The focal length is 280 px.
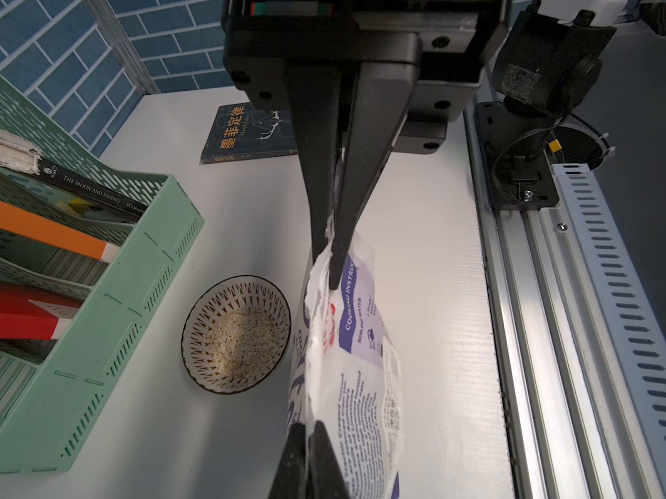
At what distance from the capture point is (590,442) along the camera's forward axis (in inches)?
9.70

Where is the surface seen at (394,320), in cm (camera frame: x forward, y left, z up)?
(31.2, -6.5, -7.5)

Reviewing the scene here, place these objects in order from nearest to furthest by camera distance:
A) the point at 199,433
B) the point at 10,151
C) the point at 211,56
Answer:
the point at 10,151 < the point at 199,433 < the point at 211,56

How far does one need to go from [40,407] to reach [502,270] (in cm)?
48.3

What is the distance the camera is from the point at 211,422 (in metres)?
0.27

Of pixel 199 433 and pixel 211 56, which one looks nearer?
pixel 199 433

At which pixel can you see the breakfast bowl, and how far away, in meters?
(196, 328), 0.276 meters

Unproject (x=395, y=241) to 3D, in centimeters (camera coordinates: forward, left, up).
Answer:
(36.6, -7.7, 0.8)

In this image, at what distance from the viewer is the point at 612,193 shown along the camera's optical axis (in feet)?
1.22

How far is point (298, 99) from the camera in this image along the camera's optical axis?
0.11 metres

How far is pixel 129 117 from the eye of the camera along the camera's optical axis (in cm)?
62.3

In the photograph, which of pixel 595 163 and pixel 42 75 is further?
pixel 42 75

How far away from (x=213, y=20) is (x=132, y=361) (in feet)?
2.05

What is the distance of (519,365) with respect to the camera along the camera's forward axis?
282 mm

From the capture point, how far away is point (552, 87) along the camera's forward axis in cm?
30.7

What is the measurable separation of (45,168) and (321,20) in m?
0.26

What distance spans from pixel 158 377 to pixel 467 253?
387 millimetres

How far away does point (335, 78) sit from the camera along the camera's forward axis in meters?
0.10
